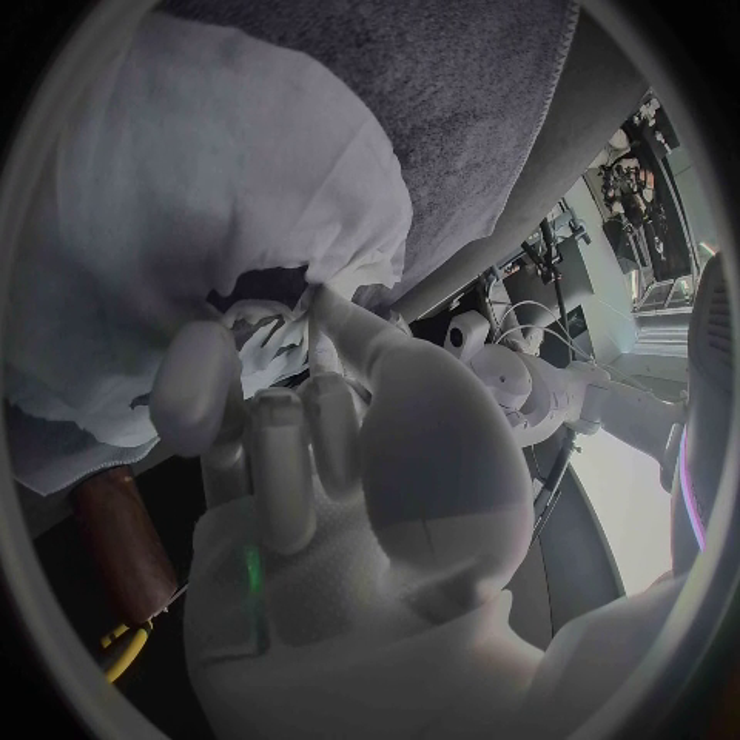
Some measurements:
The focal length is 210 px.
Prompt: Where along the depth axis is the spot at pixel column 512, row 235, counting from the camera (cm)?
Response: 26.9 centimeters.

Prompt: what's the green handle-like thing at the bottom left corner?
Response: it's yellow, not green

Prompt: Looking at this photo, what's the depth of the spot at pixel column 262, row 344 (cm)?
Response: 12.8 centimeters.

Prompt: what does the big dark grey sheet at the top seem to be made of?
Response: some kind of fabric

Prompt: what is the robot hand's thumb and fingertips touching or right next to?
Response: the white cloth

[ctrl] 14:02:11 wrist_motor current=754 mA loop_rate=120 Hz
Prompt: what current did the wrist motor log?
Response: the wrist motor logged a current of 754 mA.

Prompt: Tell me how far it is between the spot at pixel column 261, row 255 and the spot at column 201, row 202. Give it in cm.
Response: 2.9 centimeters.

Prompt: what is distance of the spot at column 201, row 202 to the camera
Give it in cm.
Response: 3.5 centimeters.

